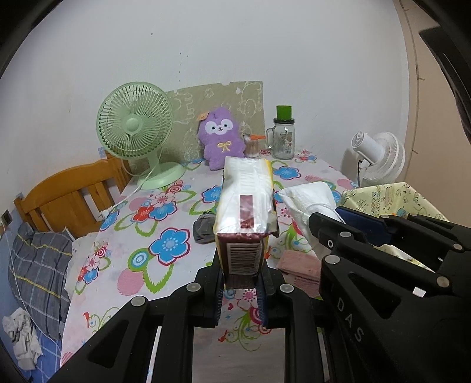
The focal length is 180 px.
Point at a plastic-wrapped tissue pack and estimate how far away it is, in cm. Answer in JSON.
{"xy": [244, 206], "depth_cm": 6.8}
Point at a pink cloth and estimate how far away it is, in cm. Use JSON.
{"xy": [297, 262], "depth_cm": 25.6}
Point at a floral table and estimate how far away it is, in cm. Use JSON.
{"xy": [165, 244], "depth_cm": 32.2}
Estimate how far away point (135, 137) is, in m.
0.39
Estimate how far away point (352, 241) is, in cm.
8.1
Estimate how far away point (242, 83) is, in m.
0.56
